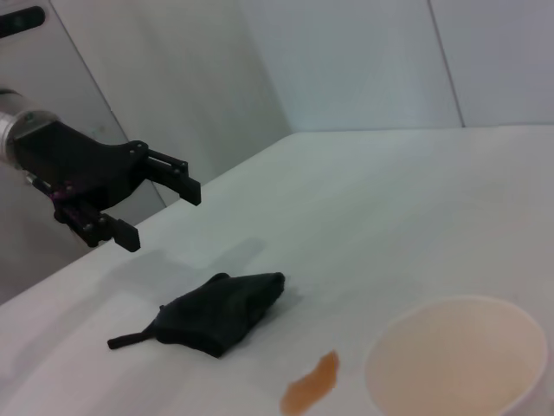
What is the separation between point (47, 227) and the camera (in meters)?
2.01

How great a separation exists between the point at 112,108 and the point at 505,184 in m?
1.89

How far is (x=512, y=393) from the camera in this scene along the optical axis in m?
0.27

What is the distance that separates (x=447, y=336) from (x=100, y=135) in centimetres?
198.4

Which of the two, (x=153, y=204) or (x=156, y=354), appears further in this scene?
(x=153, y=204)

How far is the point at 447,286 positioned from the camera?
1.248ft

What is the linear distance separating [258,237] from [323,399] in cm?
28.7

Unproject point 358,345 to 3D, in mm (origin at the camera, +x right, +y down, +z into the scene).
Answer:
(52, 92, 359)

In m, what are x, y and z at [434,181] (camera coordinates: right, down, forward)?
(0.158, -0.029, 0.545)

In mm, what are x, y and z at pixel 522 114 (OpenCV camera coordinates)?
(256, -101, 564)

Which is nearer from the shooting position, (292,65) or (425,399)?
(425,399)

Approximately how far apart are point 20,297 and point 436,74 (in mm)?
621

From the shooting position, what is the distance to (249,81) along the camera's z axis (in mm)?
1248

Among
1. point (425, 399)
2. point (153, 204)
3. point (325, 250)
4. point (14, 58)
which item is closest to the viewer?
point (425, 399)

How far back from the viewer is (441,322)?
0.34 m

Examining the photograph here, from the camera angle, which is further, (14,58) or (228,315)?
(14,58)

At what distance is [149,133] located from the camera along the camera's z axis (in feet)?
6.37

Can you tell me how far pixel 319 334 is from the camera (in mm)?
387

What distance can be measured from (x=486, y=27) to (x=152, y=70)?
1.28m

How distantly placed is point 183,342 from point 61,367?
0.15m

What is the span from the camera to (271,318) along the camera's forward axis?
1.417ft

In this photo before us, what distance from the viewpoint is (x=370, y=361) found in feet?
1.10

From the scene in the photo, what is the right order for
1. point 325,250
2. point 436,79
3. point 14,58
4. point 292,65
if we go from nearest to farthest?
point 325,250, point 436,79, point 292,65, point 14,58
